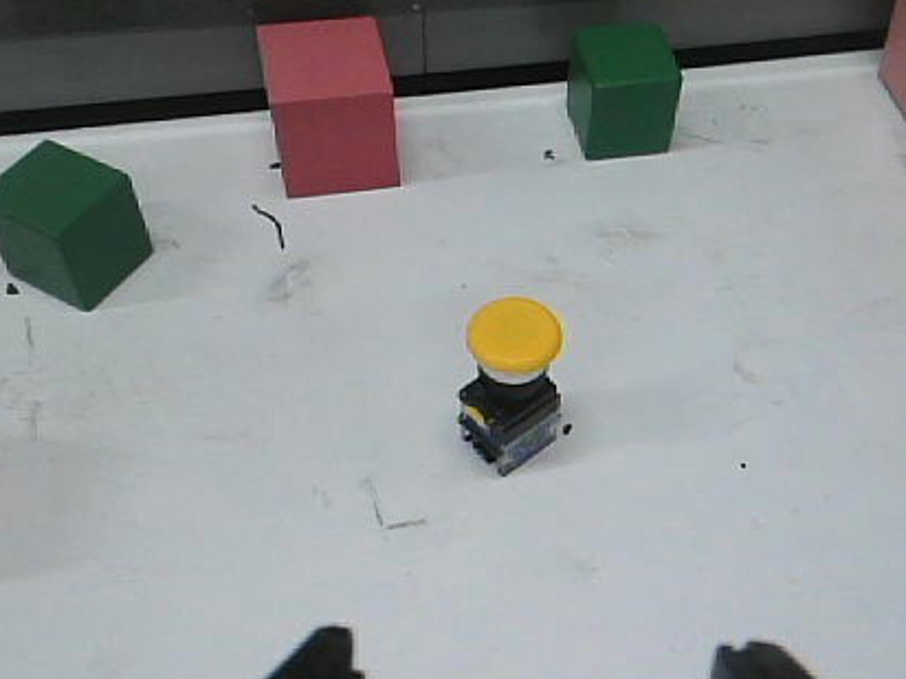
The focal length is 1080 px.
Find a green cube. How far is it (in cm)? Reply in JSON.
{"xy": [60, 214], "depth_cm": 47.5}
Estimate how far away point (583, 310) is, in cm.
53.0
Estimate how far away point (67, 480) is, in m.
0.456
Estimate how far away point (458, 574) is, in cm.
44.4
